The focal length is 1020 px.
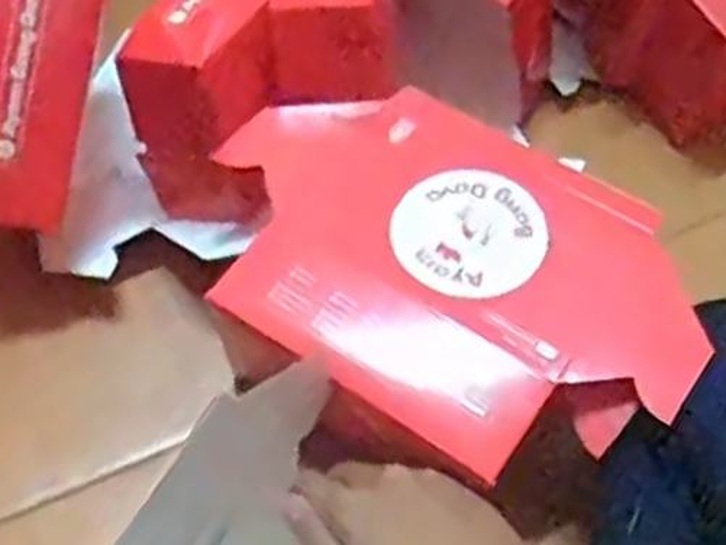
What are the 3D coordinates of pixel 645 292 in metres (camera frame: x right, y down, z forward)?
(0.148, 0.010, 0.533)

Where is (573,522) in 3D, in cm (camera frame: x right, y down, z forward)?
(10.9, 12.9, 52.6)

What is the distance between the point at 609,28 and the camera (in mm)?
715

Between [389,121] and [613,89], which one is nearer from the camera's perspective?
[389,121]

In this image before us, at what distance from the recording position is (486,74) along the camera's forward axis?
684mm

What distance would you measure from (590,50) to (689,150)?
10.6 centimetres

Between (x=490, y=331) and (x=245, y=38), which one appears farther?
(x=245, y=38)

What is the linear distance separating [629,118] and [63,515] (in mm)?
477

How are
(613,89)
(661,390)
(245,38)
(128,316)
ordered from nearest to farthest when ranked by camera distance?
(661,390) < (245,38) < (128,316) < (613,89)

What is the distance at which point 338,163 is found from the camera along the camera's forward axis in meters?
0.592

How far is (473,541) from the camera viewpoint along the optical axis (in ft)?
1.499

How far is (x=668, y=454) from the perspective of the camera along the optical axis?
0.501 m

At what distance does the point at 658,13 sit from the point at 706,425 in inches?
12.58

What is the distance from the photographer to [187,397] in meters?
0.631

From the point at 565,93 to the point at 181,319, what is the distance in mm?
335

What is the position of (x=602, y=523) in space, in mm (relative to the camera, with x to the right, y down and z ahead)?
(123, 129, 521)

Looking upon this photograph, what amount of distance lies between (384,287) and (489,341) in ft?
0.201

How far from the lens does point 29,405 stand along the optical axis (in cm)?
61.2

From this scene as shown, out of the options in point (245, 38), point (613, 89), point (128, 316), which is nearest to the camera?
point (245, 38)

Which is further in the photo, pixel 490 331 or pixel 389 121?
pixel 389 121

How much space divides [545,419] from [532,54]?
0.273 meters

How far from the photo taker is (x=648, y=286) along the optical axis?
53.6 cm

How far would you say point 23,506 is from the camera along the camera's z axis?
597 millimetres
